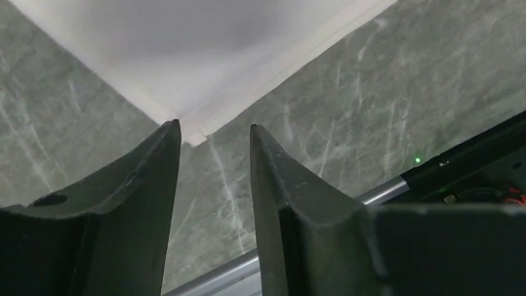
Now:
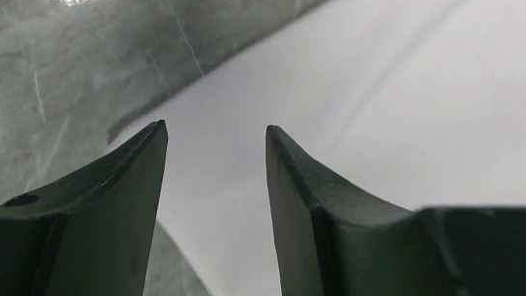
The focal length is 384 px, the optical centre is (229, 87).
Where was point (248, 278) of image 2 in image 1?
[161, 24]
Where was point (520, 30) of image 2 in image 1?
out of view
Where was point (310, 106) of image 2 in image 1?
out of view
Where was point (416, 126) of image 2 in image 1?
out of view
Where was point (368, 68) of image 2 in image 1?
out of view
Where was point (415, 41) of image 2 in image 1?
out of view
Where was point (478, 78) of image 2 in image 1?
out of view
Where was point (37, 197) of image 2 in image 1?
on the gripper
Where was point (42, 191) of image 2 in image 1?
on the gripper
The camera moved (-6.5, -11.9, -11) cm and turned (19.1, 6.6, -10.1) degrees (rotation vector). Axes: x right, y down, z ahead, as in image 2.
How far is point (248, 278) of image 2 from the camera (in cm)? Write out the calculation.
Match in image 1: (161, 24)
Lens distortion: small
With the camera's turn undone = (161, 24) rotated by (-19.1, -6.6, 10.1) degrees = (115, 137)
Parallax in y = 137 - 278 = -141 px
Pixels from centre = 137 - 87 = 50 px
Depth = (focal length * move down - pixels from centre * move ahead) / parallax = (384 * (-11.9) - 50 * (-11)) / (-141) = (-4569.6 - (-550)) / (-141) = -4019.6 / (-141) = 28.5 cm
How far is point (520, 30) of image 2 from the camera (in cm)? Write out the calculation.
Match in image 1: out of view, so can't triangulate
Depth ≈ 27.0 cm
